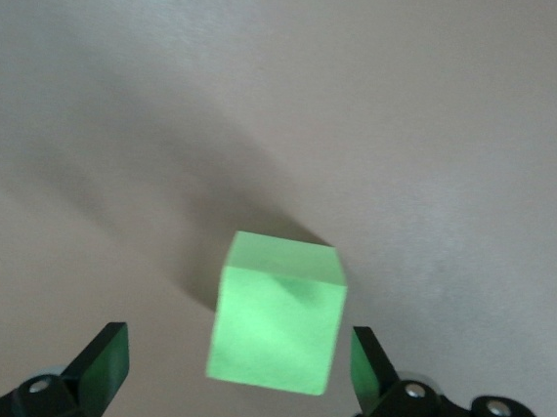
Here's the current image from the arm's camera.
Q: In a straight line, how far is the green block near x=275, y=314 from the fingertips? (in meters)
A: ~0.020 m
